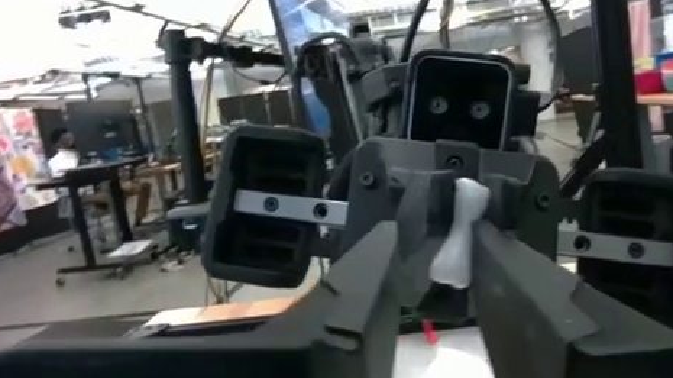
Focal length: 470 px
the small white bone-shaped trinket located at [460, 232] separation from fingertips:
6 millimetres
